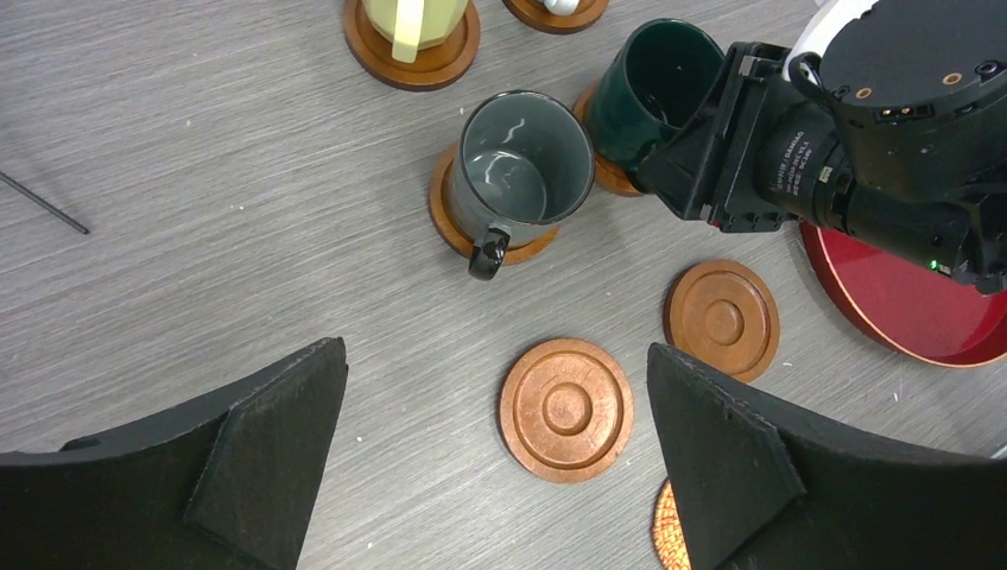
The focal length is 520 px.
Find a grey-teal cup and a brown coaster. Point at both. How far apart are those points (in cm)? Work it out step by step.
Grey-teal cup: at (523, 171), depth ≈ 40.7 cm
Brown coaster: at (564, 398), depth ≈ 39.9 cm
Difference across the image ≈ 18.1 cm
Depth difference = 40.7 - 39.9 = 0.8 cm
Total distance = √(difference across the image² + depth difference²) = √(18.1² + 0.8²) = 18.1 cm
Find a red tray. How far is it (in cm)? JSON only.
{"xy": [920, 314], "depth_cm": 50.2}
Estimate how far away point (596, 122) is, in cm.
40.8
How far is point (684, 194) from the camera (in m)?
0.33
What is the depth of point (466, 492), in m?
0.38
